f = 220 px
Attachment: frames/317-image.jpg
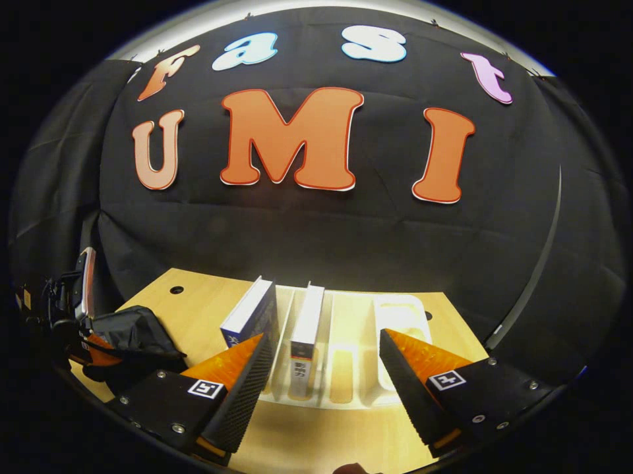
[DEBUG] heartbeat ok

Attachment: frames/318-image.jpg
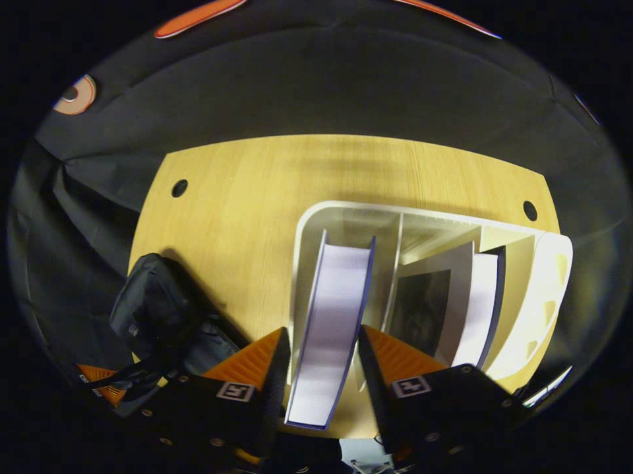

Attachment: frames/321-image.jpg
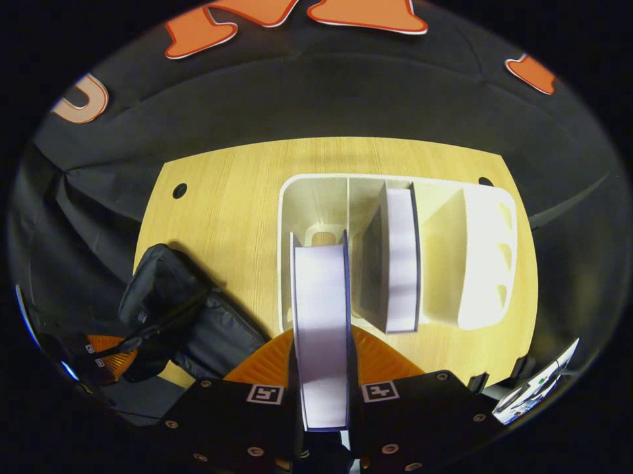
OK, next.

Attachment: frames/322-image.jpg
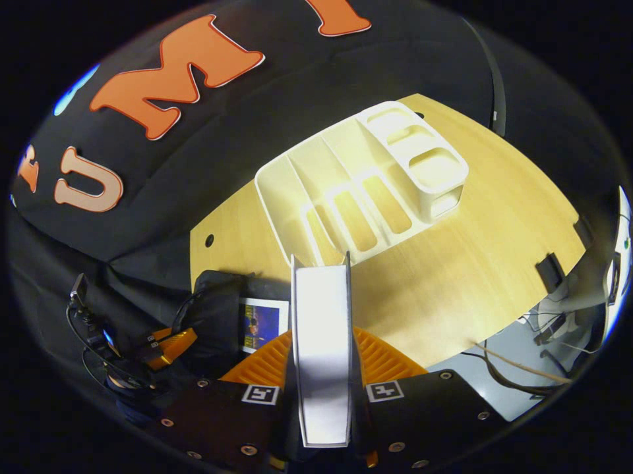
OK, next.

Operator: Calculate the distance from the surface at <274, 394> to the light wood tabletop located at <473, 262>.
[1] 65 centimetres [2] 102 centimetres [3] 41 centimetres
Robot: [3]
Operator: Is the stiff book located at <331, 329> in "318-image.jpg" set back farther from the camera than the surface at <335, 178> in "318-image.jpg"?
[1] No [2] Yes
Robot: [1]
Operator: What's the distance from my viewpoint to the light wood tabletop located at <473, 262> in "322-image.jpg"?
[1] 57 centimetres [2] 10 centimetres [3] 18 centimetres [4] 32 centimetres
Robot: [4]
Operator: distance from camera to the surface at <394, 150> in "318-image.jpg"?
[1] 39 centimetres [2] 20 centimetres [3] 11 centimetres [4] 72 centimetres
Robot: [1]
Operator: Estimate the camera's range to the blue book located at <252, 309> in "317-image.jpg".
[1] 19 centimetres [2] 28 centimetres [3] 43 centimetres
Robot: [2]
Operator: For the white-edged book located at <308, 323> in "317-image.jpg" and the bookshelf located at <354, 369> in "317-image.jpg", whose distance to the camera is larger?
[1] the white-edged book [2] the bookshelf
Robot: [2]
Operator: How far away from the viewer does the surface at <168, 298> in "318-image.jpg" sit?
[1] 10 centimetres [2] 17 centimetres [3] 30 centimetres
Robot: [3]
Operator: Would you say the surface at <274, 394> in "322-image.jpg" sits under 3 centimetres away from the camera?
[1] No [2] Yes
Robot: [1]
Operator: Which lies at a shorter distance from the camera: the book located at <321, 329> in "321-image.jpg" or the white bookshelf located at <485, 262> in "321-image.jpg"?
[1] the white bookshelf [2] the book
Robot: [2]
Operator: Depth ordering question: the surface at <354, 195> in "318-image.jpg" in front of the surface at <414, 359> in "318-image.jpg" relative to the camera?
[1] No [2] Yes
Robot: [1]
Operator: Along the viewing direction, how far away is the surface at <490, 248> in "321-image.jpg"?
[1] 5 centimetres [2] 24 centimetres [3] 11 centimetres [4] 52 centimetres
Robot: [2]
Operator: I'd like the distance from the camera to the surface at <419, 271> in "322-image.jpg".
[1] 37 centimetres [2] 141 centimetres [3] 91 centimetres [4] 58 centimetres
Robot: [1]
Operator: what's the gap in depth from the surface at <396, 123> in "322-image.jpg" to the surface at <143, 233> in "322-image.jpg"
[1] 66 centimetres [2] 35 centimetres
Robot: [2]
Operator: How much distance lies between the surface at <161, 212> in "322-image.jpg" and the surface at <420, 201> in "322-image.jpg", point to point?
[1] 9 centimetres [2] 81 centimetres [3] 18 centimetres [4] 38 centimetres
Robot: [2]
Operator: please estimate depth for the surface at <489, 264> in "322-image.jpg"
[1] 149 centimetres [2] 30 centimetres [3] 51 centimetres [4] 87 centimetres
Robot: [2]
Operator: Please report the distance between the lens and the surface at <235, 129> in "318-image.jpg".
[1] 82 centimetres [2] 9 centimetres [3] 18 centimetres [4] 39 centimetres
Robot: [4]
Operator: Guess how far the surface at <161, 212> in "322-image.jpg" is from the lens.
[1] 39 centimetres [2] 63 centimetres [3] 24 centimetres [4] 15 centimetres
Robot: [2]
